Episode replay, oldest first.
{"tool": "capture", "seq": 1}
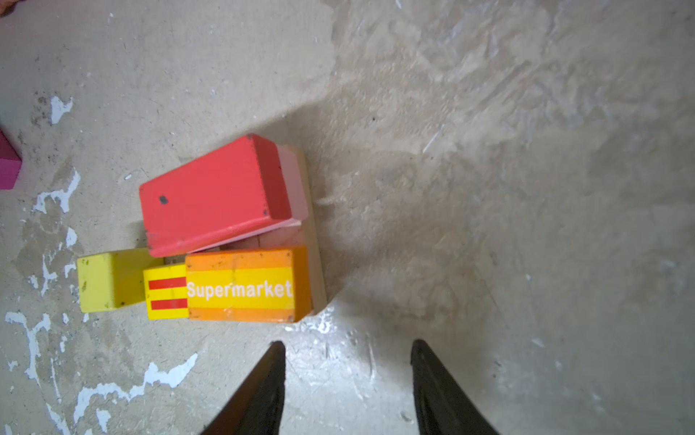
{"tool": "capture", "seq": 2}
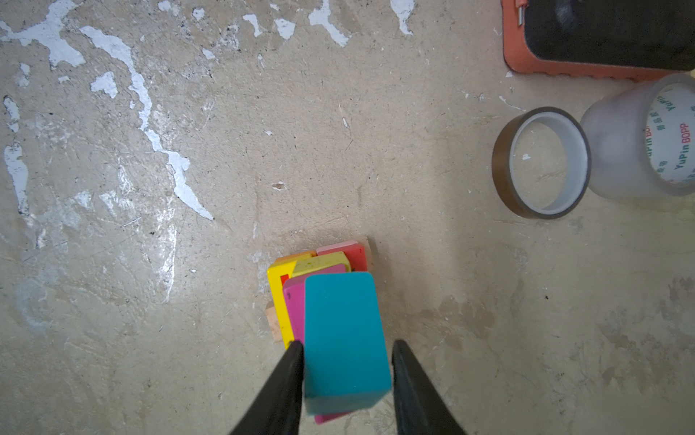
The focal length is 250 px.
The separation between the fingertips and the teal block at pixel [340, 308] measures 0.018 m.
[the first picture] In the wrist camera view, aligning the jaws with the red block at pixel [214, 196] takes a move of 0.047 m to the left and 0.054 m up.
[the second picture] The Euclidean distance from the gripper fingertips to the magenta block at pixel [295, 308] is 0.027 m.
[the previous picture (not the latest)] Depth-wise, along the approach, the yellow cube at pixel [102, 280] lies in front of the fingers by 0.043 m.
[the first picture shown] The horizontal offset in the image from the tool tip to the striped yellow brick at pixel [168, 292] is 0.099 m to the left.
